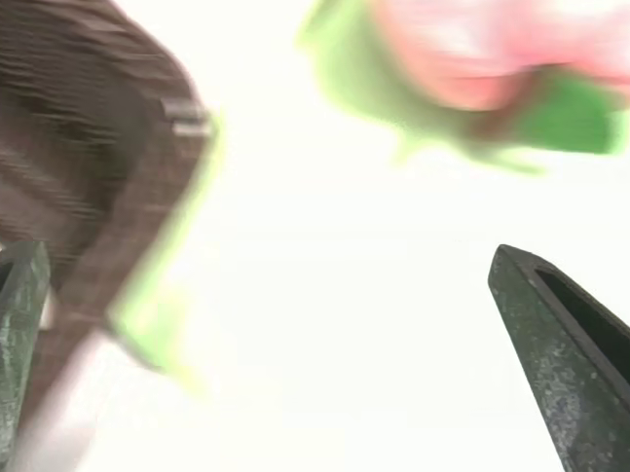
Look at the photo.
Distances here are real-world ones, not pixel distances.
How far does the spot at [255, 244] sit from the spot at [271, 393]? Use a full sentence. -> A straight line from the spot at [271, 393] to the spot at [255, 244] would be 2.6 inches long.
Looking at this photo, is the spot at [422, 59] or the spot at [336, 18] farther from where the picture was taken? Use a full sentence. -> For the spot at [422, 59] versus the spot at [336, 18], the deeper object is the spot at [336, 18].
Find the real distance, not the image one, between the spot at [422, 59] and the spot at [333, 3]. Use a full sentence. -> Measured in 3D, the distance from the spot at [422, 59] to the spot at [333, 3] is 2.6 inches.
What is the distance between the camera and the spot at [460, 371]? Use a full sentence. -> The camera sees the spot at [460, 371] at a depth of 11.0 inches.
Looking at this photo, what's the depth of the spot at [271, 393]? Use a full sentence. -> Measured from the camera, the spot at [271, 393] is 10.8 inches away.
